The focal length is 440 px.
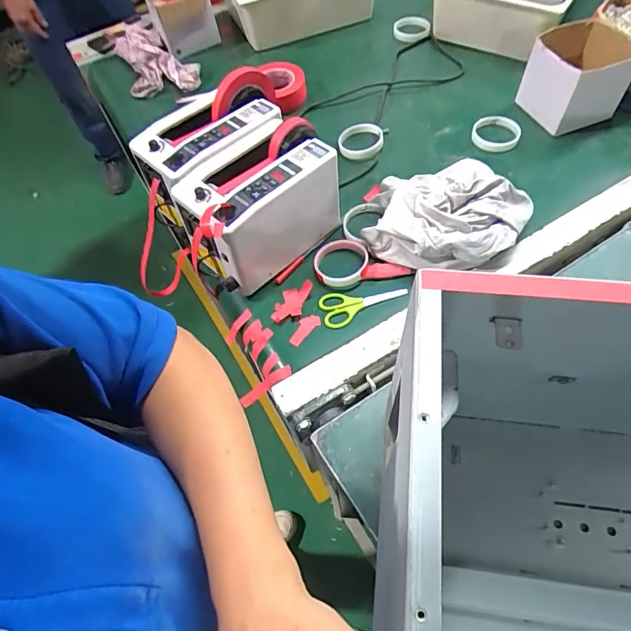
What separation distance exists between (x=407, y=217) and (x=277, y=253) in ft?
0.67

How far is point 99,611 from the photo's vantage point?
19.7 cm

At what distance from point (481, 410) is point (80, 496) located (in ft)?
1.53

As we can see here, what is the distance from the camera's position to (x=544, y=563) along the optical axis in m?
0.47

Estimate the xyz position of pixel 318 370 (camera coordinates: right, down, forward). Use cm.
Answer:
(0.4, 7.4, 59.2)

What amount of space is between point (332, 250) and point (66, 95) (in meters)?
1.44

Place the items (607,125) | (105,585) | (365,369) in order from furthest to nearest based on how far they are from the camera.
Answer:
1. (607,125)
2. (365,369)
3. (105,585)

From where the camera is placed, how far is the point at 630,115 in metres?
0.82

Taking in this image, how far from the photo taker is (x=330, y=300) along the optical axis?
25.77 inches

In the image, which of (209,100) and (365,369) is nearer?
(365,369)

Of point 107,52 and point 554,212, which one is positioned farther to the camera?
point 107,52

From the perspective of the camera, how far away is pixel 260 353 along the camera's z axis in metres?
0.65

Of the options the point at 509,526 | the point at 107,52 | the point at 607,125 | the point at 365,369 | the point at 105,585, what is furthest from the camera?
the point at 107,52

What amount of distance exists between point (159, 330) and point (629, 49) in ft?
3.20

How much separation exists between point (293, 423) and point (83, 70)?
108.1 centimetres

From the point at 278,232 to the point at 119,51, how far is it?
0.78m

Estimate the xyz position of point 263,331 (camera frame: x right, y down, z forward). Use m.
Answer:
(-0.076, 0.023, 0.641)

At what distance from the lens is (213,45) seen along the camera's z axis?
112.5 cm

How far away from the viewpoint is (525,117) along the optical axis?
846 mm

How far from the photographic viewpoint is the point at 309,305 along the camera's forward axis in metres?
0.65

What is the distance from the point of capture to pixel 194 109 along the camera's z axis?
0.72 meters

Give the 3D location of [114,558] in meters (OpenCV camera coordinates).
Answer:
(-0.096, 0.116, 0.209)

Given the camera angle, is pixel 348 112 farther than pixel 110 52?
No
